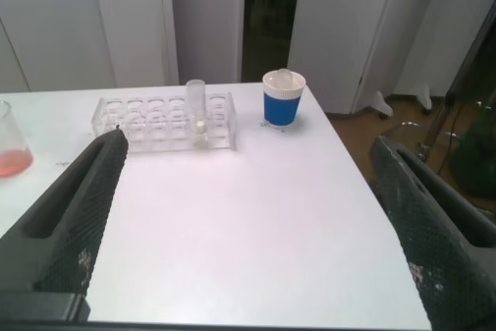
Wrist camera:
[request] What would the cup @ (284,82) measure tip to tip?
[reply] about 104 millimeters
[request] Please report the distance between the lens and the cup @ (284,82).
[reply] about 594 millimeters
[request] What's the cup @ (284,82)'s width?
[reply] about 63 millimeters
